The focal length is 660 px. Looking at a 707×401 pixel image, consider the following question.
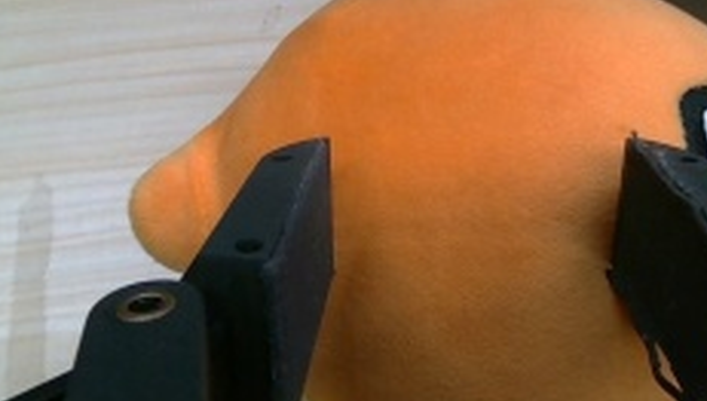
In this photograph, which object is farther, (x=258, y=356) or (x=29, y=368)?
(x=29, y=368)

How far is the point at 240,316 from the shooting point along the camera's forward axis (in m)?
0.074

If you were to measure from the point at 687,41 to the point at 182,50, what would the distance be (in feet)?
0.645

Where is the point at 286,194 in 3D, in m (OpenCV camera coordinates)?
(-0.008, -0.001, 0.086)

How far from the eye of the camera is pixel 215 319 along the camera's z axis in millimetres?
73

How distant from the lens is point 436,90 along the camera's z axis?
0.103 metres

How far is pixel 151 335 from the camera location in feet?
0.216

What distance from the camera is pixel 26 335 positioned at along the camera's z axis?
0.655 ft

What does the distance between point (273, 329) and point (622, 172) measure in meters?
0.055

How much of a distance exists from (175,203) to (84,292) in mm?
73

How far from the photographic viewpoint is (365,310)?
0.348 feet

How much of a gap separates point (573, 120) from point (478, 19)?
2.5cm

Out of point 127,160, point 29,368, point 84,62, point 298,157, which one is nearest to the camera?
point 298,157

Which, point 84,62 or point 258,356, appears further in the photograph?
point 84,62

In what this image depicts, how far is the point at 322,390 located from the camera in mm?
117

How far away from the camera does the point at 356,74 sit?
0.375 feet

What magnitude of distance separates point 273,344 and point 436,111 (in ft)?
0.150

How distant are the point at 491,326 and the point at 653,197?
0.031m

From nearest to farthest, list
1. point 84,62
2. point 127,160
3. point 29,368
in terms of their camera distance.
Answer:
1. point 29,368
2. point 127,160
3. point 84,62

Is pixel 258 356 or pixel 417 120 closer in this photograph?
pixel 258 356

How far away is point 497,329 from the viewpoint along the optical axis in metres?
0.099

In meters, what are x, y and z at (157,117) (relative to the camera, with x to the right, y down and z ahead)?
(-0.069, -0.030, 0.243)

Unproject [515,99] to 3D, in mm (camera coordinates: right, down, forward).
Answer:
(25, -15, 99)
